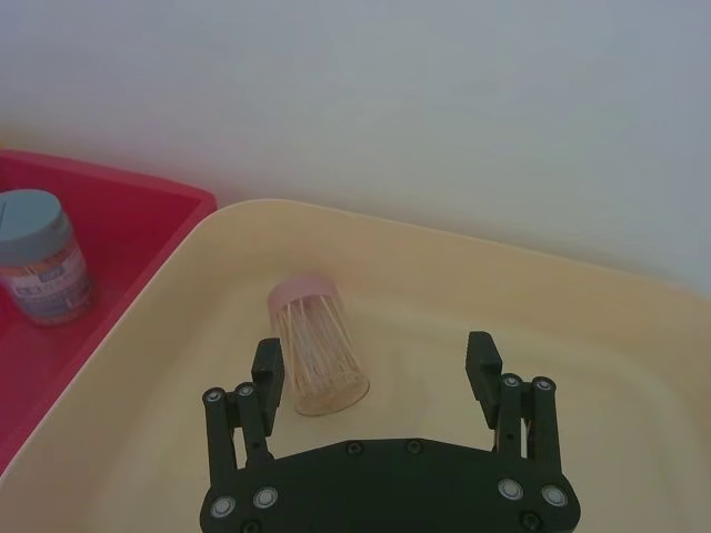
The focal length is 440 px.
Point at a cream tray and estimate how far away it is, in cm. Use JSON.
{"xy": [579, 334], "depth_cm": 32.5}
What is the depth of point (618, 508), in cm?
25.8
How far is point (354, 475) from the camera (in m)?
0.106
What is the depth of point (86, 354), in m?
0.205
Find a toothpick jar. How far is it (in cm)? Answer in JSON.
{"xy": [317, 351], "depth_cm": 26.0}
